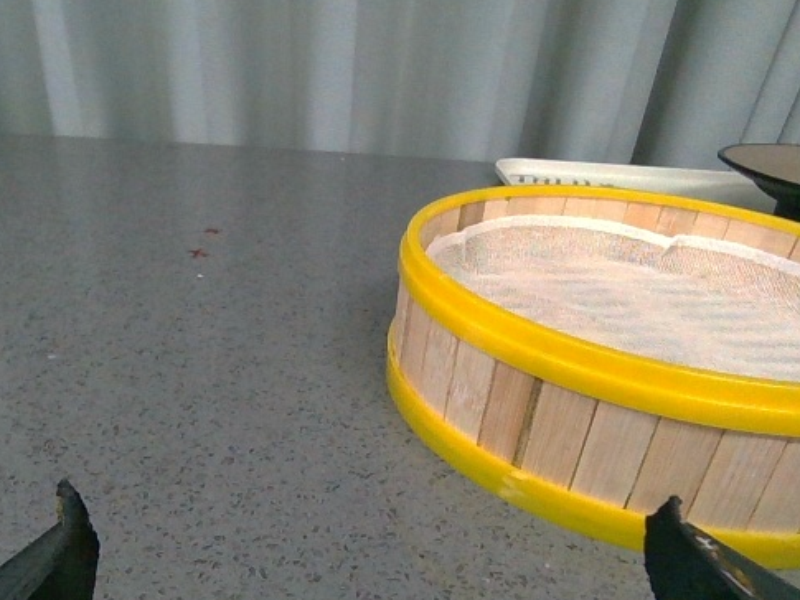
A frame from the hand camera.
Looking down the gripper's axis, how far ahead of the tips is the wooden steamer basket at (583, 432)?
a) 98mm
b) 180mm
a
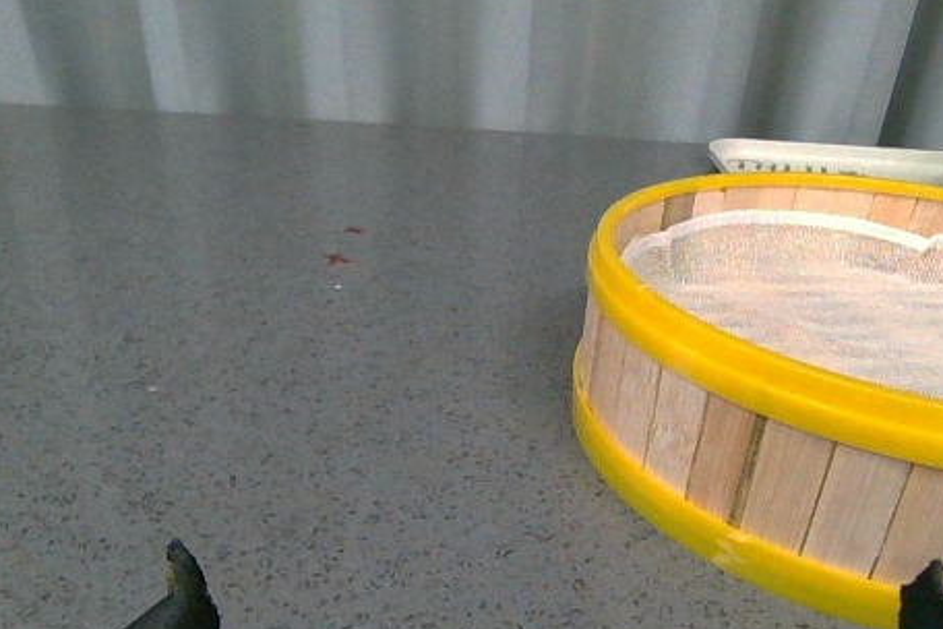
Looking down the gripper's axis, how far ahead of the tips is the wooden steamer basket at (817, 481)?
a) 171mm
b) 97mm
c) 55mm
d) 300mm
b
